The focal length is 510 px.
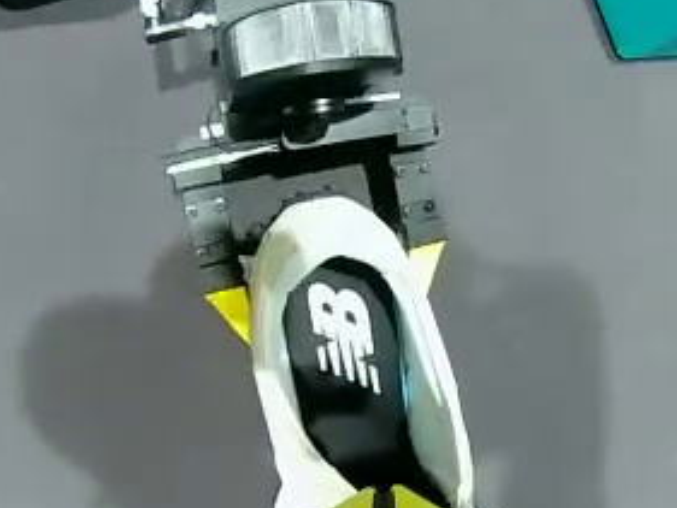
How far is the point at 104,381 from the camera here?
0.278 meters

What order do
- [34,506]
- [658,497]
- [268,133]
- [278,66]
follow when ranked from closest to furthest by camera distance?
[278,66] → [268,133] → [34,506] → [658,497]

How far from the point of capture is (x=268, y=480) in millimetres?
287

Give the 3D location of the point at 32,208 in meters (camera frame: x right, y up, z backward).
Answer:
(-0.190, 0.033, -0.276)

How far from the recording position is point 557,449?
12.21 inches

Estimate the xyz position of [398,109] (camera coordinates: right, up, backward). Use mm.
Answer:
(28, 70, -238)

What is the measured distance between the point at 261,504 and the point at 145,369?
10.8 cm

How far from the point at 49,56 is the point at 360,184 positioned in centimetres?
22.3

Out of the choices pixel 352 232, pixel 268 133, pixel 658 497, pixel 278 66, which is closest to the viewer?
pixel 278 66

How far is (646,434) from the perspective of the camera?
31.9cm

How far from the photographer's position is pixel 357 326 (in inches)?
9.90

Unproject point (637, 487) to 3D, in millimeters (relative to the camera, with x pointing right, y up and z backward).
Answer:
(231, -178, -317)

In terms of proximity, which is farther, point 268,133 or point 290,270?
point 268,133

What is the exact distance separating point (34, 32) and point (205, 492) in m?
0.321

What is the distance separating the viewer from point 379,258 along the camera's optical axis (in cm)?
19.1

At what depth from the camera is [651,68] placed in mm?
330

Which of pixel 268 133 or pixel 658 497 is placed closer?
pixel 268 133

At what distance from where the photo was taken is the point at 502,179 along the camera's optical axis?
0.311 m

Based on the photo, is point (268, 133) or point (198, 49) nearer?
point (268, 133)

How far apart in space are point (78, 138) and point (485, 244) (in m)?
0.261

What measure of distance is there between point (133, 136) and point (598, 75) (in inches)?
12.48

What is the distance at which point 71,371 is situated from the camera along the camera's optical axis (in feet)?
0.906

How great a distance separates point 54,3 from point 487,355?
0.375 metres
